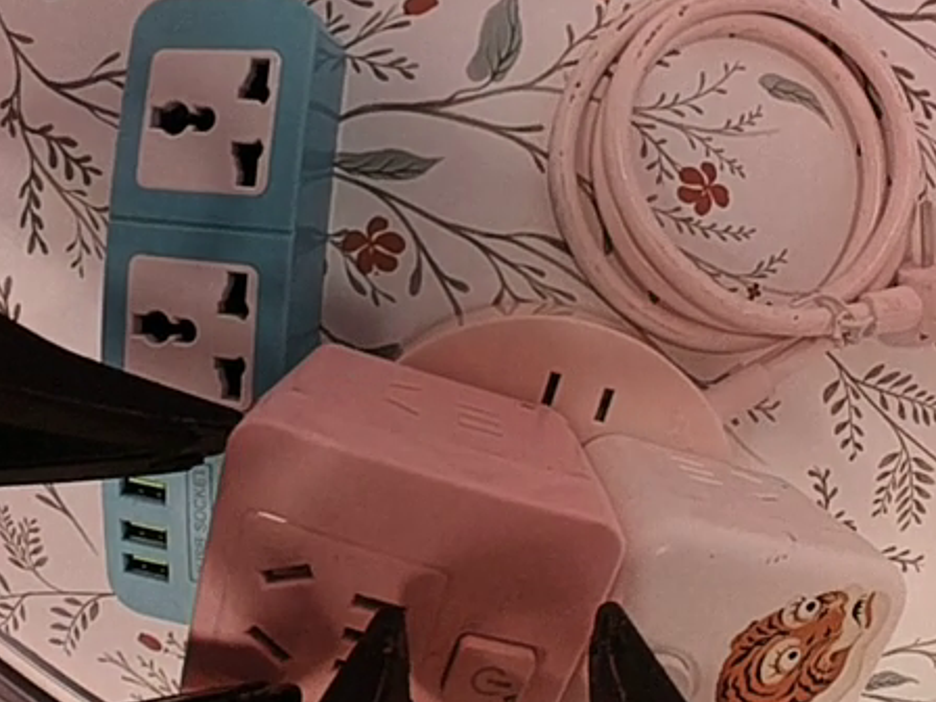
For a robot that picked up the blue power strip, which way would it carry it to reach the pink socket block at (385, 483), left or right in the frame?
A. left B. right
=> B. right
Seen from the wrist camera, is moving the pink socket block at (385, 483) toward the tiger sticker a move to the right or to the left?
A. left B. right
=> B. right
Toward the blue power strip: does the tiger sticker go closer to the camera or farther from the camera?
A. farther B. closer
=> A. farther
robot gripper, avoid the blue power strip: which vertical image direction?
A. up B. down
=> B. down
In this photo, which way must the tiger sticker travel vertically to reach the blue power strip: up or down?
A. down B. up
=> B. up
Is the pink socket block at (385, 483) at a smaller or larger distance from the camera than the blue power strip? Pick closer or farther.
A. closer B. farther
=> A. closer
